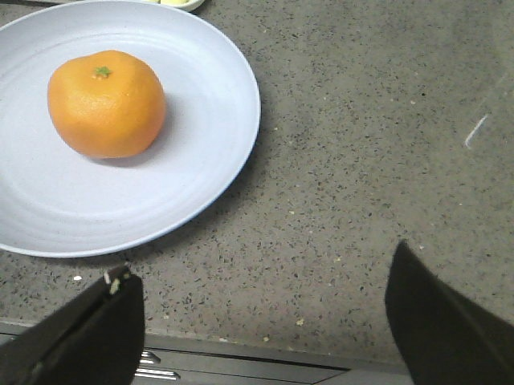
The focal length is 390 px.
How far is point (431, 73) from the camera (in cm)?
34.8
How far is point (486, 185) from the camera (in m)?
0.29
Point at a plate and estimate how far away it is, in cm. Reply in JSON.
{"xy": [70, 204], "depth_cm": 26.3}
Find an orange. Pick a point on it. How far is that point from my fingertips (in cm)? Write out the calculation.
Where the fingertips would meet: at (264, 291), depth ~ 11.7 cm
Orange: at (106, 95), depth ~ 23.7 cm
Forward = object depth - fingertip depth = 23.7 - 11.7 = 12.0 cm
Right of the fingertips ~ -9.1 cm
Down from the fingertips ~ -8.4 cm
Total distance = sqrt(forward**2 + right**2 + down**2) = sqrt(12.0**2 + (-9.1)**2 + (-8.4)**2) = 17.2 cm
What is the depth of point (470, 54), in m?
0.36
